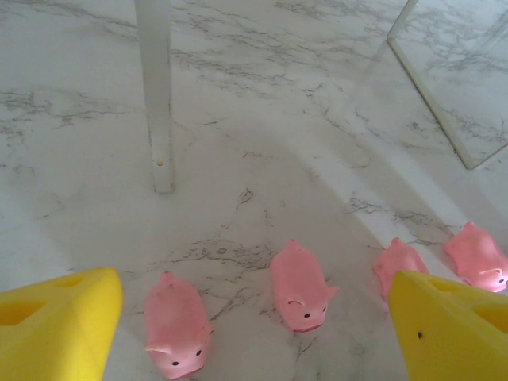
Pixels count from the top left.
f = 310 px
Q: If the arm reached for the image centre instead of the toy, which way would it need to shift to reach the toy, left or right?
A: Right
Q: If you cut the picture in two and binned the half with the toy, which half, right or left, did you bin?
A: Right
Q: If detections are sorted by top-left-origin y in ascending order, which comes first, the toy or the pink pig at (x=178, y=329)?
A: The toy
